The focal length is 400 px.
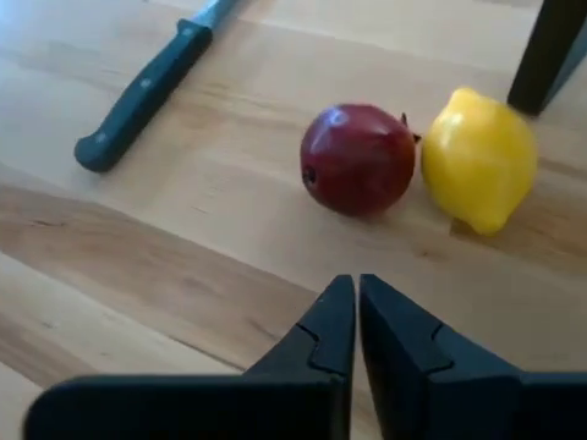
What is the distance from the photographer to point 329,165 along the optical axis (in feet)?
0.504

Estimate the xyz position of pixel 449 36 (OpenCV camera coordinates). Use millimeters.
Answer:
(84, -99, 205)

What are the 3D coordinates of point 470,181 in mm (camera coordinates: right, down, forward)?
(66, -14, 143)

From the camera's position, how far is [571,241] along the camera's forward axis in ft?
0.514

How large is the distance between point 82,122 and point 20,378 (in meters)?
0.142

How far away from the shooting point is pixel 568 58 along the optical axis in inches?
5.72

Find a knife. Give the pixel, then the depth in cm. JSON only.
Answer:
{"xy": [140, 89], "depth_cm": 22.7}

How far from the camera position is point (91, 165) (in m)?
0.221

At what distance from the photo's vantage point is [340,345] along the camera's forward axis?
0.066 metres

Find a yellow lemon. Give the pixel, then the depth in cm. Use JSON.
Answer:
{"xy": [479, 155], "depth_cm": 14.2}

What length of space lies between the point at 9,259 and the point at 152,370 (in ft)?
0.354

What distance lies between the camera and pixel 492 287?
0.159m

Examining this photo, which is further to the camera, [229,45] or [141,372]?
[229,45]

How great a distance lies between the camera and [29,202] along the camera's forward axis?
0.233 m

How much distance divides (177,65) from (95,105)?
0.058 m

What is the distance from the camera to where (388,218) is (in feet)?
0.589

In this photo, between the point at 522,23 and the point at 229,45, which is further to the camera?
the point at 229,45

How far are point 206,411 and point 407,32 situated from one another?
0.225m

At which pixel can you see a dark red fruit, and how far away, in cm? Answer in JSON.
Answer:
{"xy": [357, 159], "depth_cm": 15.0}

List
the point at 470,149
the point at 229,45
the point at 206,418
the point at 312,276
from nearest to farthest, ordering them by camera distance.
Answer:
1. the point at 206,418
2. the point at 470,149
3. the point at 312,276
4. the point at 229,45
